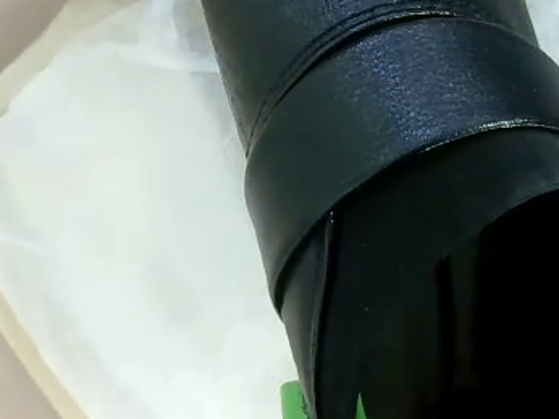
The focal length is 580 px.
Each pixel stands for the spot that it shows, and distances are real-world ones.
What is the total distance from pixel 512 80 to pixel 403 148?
24 mm

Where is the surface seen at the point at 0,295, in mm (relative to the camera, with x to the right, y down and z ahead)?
(-196, 59, 376)

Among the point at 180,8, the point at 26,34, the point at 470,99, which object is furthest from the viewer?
the point at 26,34

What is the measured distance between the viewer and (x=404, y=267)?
8.9 centimetres

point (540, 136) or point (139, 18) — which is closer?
point (540, 136)

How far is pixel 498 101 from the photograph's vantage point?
0.089m

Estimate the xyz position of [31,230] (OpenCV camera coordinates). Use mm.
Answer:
(-154, 12, 342)

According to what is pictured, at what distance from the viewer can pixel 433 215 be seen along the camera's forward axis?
0.087 metres

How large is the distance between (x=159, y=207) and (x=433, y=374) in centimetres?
17.4

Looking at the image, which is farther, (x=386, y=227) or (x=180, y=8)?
(x=180, y=8)

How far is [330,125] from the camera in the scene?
95 mm

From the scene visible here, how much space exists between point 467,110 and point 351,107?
1.9cm

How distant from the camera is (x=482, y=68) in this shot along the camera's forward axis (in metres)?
0.091

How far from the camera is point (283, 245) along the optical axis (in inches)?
3.91

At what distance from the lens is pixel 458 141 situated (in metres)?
0.086

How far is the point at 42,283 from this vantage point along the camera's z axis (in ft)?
1.148

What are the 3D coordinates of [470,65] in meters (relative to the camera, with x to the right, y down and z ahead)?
(0.031, -0.024, 0.091)

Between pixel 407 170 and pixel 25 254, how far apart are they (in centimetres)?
31.6

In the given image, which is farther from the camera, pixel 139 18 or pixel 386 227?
pixel 139 18

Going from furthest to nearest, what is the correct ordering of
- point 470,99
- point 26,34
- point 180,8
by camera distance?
point 26,34 > point 180,8 > point 470,99

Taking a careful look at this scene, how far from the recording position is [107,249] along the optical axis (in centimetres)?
31.8

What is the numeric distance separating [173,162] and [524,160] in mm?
199
